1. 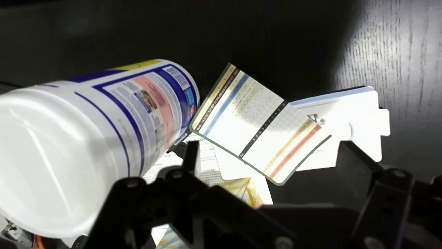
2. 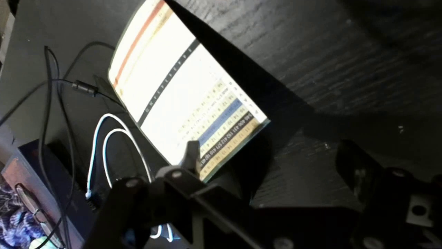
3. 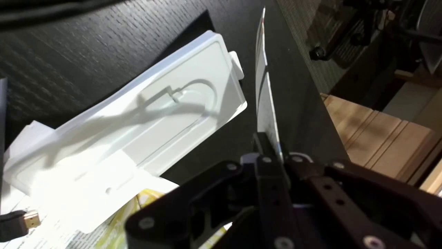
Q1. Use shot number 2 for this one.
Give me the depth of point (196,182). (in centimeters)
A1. 11 centimeters.

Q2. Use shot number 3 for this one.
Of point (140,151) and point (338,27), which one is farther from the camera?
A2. Point (338,27).

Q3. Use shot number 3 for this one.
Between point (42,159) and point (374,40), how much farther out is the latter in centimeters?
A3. 149 centimeters.

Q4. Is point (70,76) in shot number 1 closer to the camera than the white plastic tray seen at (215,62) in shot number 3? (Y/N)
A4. N.

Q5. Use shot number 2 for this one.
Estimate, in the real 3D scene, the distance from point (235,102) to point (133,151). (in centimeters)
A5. 20 centimeters.

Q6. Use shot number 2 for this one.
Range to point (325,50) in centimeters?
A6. 17 centimeters.

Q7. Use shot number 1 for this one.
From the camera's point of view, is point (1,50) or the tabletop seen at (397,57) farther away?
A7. Point (1,50).

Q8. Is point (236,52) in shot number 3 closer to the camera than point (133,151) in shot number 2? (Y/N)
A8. Y.

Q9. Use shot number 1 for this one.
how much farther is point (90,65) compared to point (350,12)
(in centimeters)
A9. 9 centimeters.

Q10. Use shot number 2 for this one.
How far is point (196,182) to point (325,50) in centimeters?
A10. 13 centimeters.

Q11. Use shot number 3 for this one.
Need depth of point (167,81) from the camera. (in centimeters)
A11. 24 centimeters.

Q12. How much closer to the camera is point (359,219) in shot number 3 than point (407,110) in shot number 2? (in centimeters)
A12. 8 centimeters.

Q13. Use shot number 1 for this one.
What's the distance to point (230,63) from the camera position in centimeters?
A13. 32 centimeters.

